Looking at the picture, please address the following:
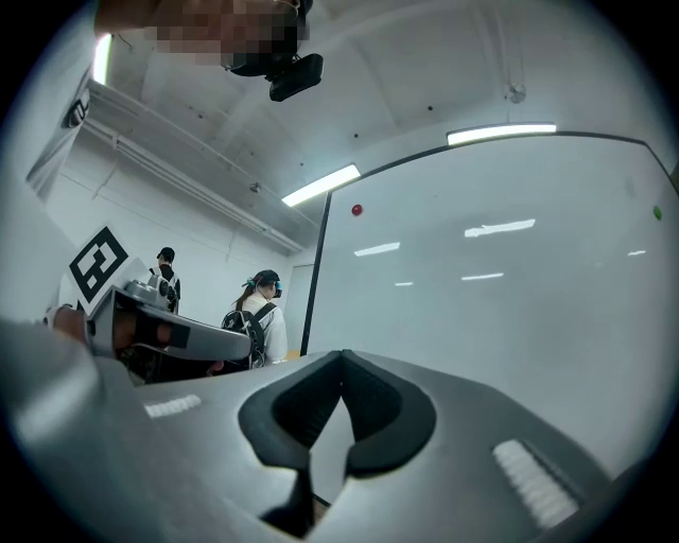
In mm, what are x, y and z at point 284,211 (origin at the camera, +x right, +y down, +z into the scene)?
(-1126, -1219, 3054)

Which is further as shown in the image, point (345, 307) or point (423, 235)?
point (345, 307)

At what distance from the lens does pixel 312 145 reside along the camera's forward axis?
204.7 cm

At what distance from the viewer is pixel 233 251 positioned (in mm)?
2569

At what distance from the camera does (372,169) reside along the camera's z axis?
219.3 cm

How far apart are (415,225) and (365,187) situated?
204mm

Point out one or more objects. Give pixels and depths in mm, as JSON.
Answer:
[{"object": "magnet", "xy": [355, 210], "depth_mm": 407}]

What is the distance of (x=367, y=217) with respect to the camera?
37.7cm

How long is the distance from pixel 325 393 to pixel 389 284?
23.8 centimetres

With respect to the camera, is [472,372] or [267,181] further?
[267,181]

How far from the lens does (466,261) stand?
22.3 centimetres

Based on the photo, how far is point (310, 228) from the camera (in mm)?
3429

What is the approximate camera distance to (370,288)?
0.314 m

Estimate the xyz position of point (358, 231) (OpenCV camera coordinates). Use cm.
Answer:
(4.3, -9.7, 38.1)

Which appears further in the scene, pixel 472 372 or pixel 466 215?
pixel 466 215

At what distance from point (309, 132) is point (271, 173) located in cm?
111.9

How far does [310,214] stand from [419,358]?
11.376 ft

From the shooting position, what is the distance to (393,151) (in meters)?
1.871
